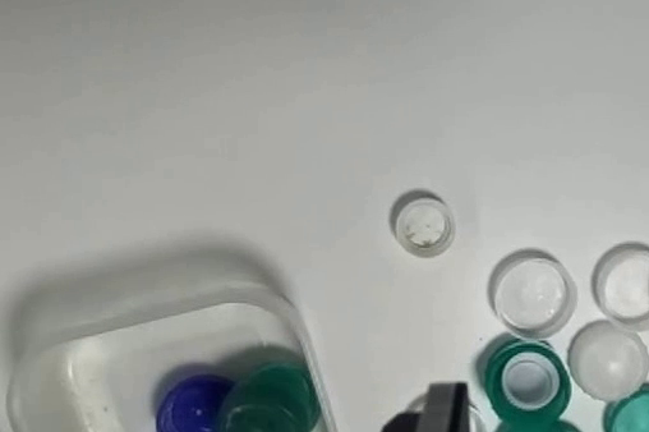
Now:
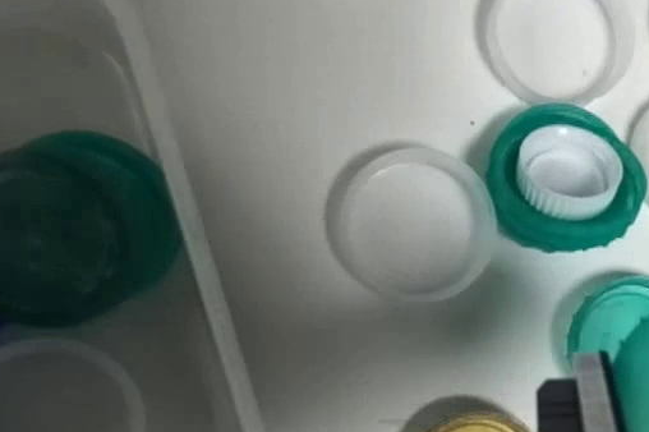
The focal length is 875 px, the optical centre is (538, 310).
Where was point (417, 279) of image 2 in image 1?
hidden
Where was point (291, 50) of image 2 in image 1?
[384, 303]
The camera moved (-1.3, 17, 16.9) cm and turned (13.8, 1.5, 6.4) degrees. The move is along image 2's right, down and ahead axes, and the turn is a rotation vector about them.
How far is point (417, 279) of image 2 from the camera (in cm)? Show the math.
In image 1: hidden, so can't triangulate
Estimated depth ≈ 23.4 cm
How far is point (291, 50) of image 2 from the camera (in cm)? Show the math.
In image 1: (384, 303)
Lens distortion: small
Corrected for the turn = (384, 303) rotated by (-13.8, -1.5, -6.4) degrees = (367, 537)
Parallax in y = 537 - 50 = 487 px
Pixels from centre = 537 - 310 = 227 px
Depth = (focal length * move down - pixels from centre * move ahead) / parallax = (875 * 17 - 227 * 16.9) / 487 = (14875 - 3836.3) / 487 = 11038.7 / 487 = 22.7 cm
